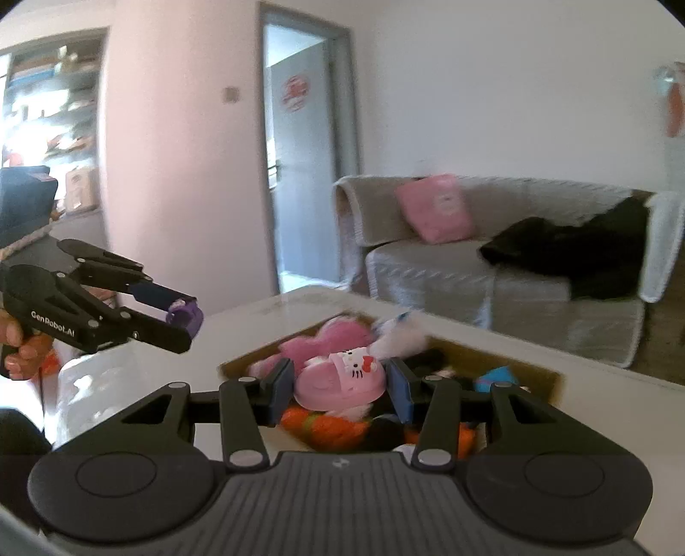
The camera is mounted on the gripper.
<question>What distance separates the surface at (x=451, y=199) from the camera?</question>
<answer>152.7 cm</answer>
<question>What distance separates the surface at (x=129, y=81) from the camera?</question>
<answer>98.2 cm</answer>
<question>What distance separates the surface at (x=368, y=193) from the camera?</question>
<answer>144.1 cm</answer>
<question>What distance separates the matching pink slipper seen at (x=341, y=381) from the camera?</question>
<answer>12.5 cm</answer>
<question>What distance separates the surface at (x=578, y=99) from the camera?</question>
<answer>104.3 cm</answer>
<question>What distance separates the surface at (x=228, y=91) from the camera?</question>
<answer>133.5 cm</answer>
